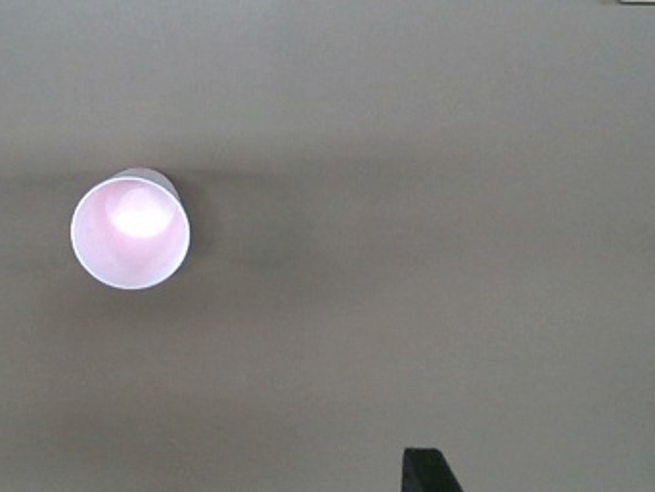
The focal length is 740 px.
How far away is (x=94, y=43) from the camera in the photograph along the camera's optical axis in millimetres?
507

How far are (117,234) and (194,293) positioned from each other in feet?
0.257

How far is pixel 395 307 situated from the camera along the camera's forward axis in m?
0.606

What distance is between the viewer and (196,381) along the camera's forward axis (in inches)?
23.44

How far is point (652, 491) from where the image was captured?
2.282ft

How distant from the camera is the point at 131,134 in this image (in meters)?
0.530

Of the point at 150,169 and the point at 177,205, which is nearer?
the point at 177,205

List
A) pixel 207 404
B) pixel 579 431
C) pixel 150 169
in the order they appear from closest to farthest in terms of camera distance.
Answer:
pixel 150 169, pixel 207 404, pixel 579 431

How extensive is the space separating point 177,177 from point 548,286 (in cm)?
30.8

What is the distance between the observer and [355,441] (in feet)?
2.081

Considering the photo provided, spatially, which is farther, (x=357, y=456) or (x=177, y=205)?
(x=357, y=456)

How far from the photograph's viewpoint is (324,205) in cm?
57.1

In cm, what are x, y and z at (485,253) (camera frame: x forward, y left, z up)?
(60.5, -12.2, -0.5)

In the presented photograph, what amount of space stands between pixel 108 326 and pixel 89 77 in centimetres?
19.3

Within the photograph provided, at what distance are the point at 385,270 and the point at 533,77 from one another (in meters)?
0.184

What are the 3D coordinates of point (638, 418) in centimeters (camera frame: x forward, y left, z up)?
(67.2, -25.8, -14.3)

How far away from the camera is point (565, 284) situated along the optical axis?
0.625 meters

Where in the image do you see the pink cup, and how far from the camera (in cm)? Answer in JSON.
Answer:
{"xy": [131, 232], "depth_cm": 54.5}
